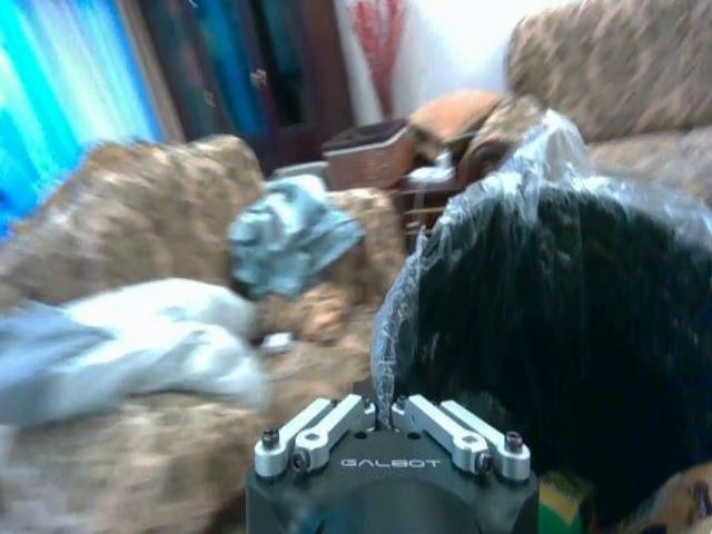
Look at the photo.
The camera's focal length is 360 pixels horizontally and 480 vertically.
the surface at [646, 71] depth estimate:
1.68 m
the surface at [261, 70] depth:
2.59 m
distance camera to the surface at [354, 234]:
1.30 m
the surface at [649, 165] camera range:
1.49 m
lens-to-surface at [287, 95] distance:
2.58 m
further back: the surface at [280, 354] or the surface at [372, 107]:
The surface at [372, 107]
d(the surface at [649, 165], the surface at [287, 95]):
2.13 m
